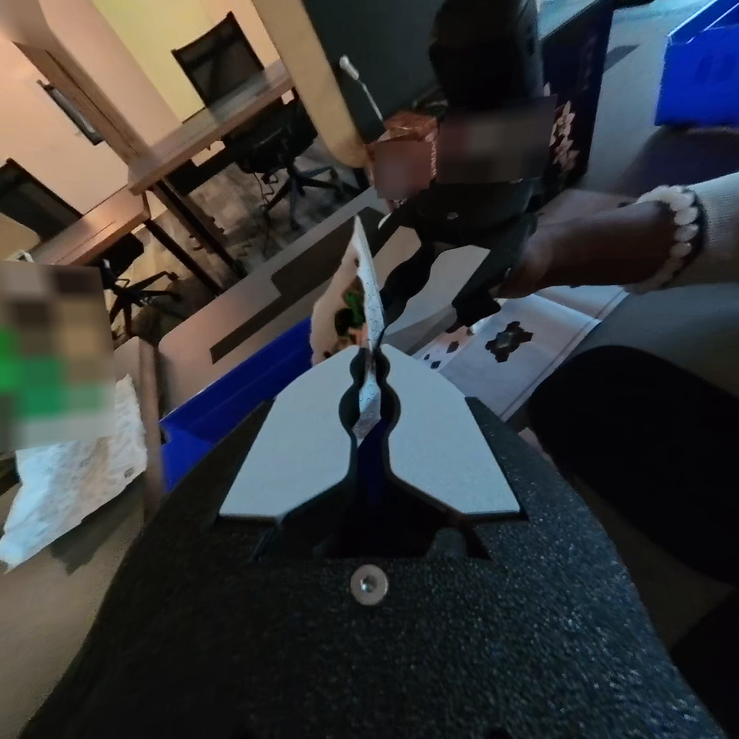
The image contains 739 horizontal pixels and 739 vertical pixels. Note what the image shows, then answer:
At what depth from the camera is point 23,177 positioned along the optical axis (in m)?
1.887

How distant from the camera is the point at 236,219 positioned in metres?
2.745

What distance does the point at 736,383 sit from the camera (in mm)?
256

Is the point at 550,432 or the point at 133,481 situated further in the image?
the point at 133,481

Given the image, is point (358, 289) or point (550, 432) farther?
point (550, 432)

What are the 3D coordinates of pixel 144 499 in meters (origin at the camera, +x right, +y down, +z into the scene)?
(-0.272, 0.157, 0.374)

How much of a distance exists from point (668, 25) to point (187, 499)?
1.078 m

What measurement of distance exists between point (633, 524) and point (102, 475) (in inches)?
22.24

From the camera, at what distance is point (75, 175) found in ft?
15.831

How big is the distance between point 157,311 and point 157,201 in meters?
2.617

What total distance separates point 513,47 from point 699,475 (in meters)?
0.289

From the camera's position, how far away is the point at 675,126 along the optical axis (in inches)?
17.39

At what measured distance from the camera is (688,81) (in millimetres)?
392

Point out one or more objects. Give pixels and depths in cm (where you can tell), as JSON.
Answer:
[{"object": "bag", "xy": [370, 288], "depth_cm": 14.5}, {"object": "blue bin", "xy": [239, 392], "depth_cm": 35.5}, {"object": "beaded bracelet", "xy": [684, 236]}]

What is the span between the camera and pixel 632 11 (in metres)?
2.113

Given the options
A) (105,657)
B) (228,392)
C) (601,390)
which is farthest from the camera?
(228,392)

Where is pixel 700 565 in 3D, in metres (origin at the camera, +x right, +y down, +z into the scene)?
(0.218, 0.129, 0.204)

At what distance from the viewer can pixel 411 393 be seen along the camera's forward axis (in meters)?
0.098
